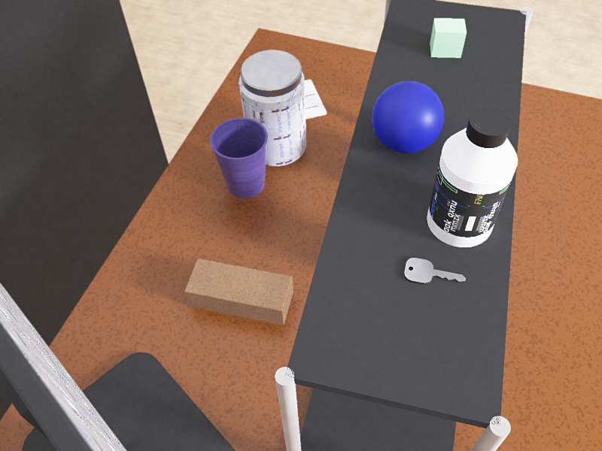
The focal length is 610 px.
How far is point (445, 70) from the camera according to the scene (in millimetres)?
664

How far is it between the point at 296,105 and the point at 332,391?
454mm

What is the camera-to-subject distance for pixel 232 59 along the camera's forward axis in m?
2.294

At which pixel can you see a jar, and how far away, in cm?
(276,102), 79.3 cm

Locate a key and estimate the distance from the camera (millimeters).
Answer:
(427, 272), 510 millimeters

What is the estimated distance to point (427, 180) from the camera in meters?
0.573

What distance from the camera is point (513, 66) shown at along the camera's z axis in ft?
2.182

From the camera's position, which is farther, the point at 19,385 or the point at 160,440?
the point at 160,440

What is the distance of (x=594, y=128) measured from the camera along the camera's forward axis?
0.926 m

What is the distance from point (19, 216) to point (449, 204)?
845 millimetres

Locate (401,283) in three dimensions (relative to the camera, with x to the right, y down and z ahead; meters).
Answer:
(0.084, 0.048, 0.508)

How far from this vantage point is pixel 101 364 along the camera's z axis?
72.1 centimetres

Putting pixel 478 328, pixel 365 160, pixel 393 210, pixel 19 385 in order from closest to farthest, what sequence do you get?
pixel 19 385 → pixel 478 328 → pixel 393 210 → pixel 365 160

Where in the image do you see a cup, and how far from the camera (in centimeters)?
(241, 144), 85.7 centimeters

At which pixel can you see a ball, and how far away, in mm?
(408, 116), 543 mm

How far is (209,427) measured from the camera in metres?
0.664

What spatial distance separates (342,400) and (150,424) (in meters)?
0.213

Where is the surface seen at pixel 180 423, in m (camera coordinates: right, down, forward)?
(-0.131, 0.217, 0.667)

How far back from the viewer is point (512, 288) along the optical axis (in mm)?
767

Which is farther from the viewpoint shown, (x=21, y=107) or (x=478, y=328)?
(x=21, y=107)

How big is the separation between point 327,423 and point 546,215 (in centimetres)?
41.9
